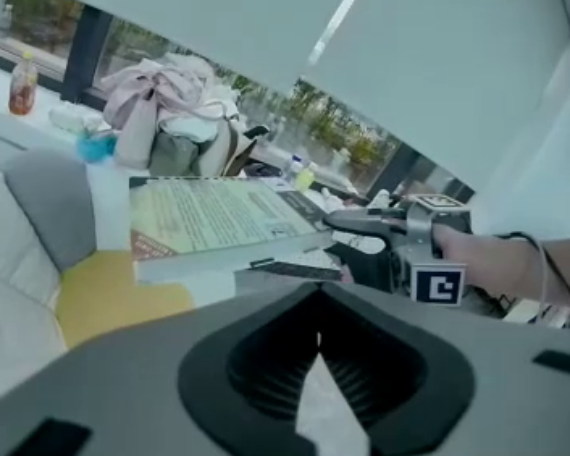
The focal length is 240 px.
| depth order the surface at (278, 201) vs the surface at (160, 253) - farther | the surface at (278, 201) |
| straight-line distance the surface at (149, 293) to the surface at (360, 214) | 63.0 cm |
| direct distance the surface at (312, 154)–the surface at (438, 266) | 142.6 cm |
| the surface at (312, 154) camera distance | 153.8 cm |
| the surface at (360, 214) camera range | 30.8 cm |
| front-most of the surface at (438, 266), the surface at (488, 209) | the surface at (438, 266) |
